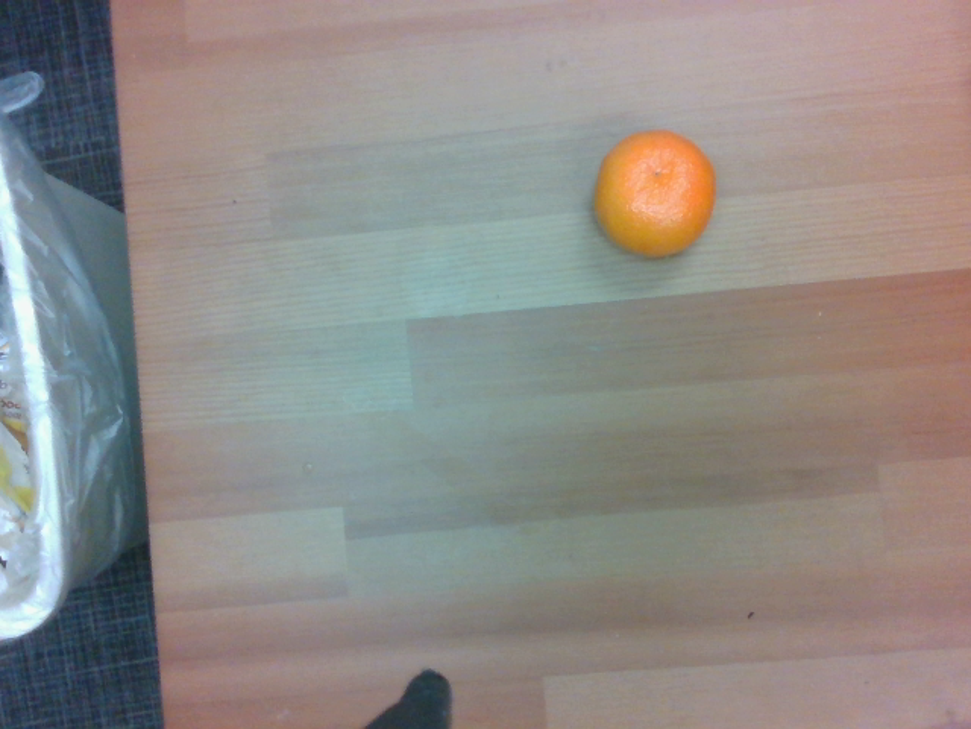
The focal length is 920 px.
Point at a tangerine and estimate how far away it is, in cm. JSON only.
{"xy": [653, 195], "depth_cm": 39.6}
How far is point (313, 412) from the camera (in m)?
0.439
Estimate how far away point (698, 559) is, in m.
0.429
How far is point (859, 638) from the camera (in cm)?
42.5
